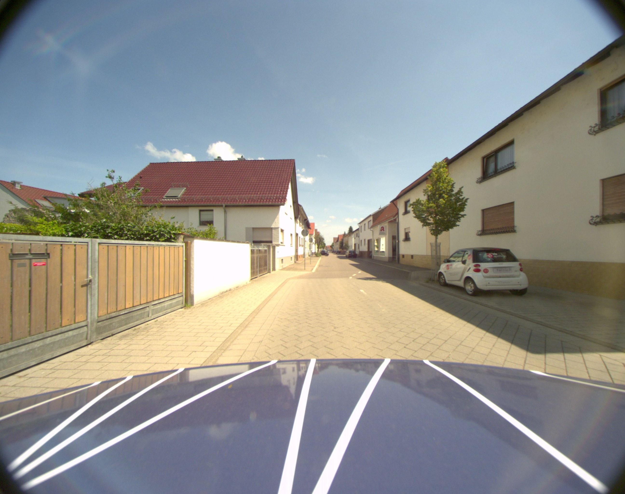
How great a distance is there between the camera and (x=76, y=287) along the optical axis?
3268 mm

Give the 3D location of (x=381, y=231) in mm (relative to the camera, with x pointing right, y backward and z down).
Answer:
(8754, -28447, -2332)

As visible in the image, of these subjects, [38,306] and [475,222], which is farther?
[475,222]

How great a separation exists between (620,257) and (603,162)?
9.11ft

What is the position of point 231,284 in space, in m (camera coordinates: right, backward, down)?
(-3.06, -8.12, 1.29)

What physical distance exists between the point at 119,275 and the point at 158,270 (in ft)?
2.98

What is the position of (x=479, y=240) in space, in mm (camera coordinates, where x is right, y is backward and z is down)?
(8797, -11625, -458)

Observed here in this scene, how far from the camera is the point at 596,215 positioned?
6.65 m

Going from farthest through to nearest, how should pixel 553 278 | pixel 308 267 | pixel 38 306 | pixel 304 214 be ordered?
pixel 304 214
pixel 308 267
pixel 553 278
pixel 38 306

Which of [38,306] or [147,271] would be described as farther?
[147,271]

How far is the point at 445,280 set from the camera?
8.83 m

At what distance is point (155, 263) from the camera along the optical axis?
476cm

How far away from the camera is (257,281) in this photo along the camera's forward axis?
11397mm

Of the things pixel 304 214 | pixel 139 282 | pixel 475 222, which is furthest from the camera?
pixel 304 214

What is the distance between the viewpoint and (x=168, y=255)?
5.14 meters

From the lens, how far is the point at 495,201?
10573 mm

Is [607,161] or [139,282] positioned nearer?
[139,282]

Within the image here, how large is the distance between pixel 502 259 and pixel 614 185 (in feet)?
11.6

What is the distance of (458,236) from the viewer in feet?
44.2

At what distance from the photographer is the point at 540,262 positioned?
834cm

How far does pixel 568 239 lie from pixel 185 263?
1205 cm

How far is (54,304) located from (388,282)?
1044 cm

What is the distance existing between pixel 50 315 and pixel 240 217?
14174 mm
